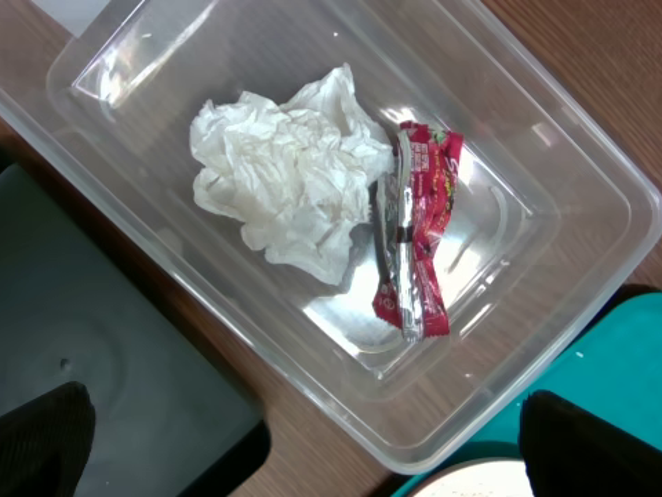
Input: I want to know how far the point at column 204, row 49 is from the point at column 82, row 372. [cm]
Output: roughly 24.1 cm
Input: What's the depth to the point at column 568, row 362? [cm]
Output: Approximately 32.9 cm.
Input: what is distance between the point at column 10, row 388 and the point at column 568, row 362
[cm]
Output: Straight line: 40.2 cm.
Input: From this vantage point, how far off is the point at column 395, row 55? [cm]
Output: Estimated at 30.2 cm.
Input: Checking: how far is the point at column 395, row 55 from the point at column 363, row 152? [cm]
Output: I get 8.3 cm.
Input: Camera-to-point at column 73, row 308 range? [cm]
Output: 30.6 cm from the camera.
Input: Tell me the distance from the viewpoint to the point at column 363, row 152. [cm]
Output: 26.8 cm from the camera.
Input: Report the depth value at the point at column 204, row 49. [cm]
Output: 29.7 cm or so.
